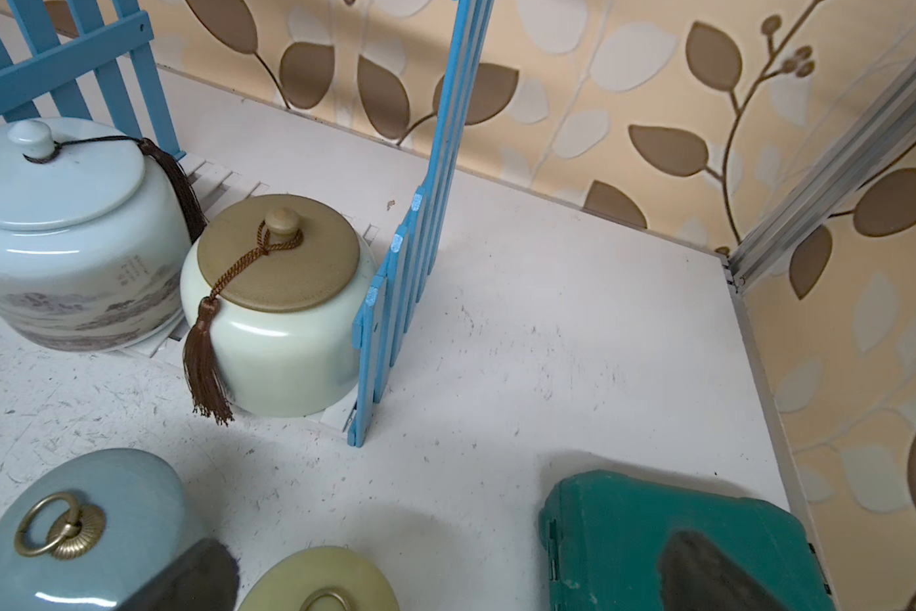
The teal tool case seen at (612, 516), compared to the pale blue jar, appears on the right side in the image.
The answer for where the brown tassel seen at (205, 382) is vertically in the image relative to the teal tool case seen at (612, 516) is up.
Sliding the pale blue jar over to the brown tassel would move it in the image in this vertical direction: up.
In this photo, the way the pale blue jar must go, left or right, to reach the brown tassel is right.
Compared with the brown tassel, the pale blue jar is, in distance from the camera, closer.
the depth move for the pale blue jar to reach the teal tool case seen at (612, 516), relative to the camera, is farther
